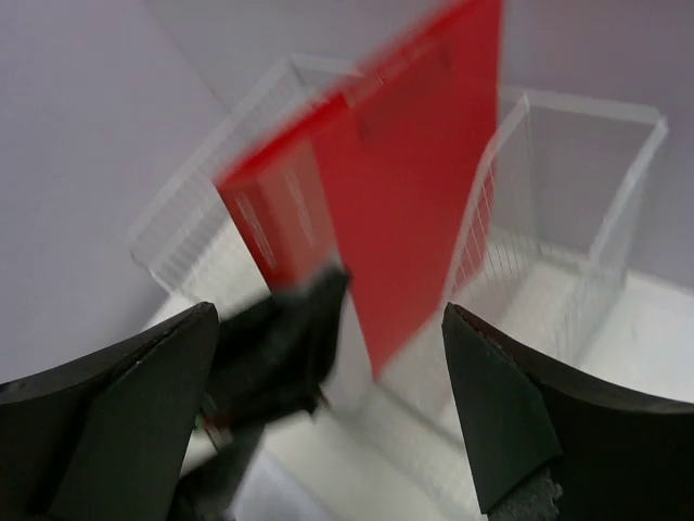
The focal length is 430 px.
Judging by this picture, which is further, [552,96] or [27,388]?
[552,96]

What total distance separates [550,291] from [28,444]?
522mm

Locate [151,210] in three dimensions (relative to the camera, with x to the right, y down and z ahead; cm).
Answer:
(-32.7, -9.5, 70.4)

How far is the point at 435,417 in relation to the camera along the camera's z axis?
47.9 centimetres

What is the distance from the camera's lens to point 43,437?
6.5 cm

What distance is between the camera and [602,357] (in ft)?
1.46

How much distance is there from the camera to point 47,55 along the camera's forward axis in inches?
21.51

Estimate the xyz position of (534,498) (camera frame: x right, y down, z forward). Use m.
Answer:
(0.035, 0.044, 0.079)

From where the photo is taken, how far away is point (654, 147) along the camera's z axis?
32.8 cm

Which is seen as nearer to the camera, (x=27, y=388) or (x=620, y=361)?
(x=27, y=388)

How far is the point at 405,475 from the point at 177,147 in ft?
2.02

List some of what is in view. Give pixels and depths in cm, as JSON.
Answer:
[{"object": "blurred red file", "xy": [423, 174], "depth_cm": 32.2}]

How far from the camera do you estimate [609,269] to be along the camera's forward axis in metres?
0.41

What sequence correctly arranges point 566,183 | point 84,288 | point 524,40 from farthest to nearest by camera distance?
1. point 84,288
2. point 566,183
3. point 524,40

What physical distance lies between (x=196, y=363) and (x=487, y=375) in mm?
85

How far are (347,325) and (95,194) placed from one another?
1.667 feet

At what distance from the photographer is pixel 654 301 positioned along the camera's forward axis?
17.78 inches

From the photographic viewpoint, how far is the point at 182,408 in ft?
0.39
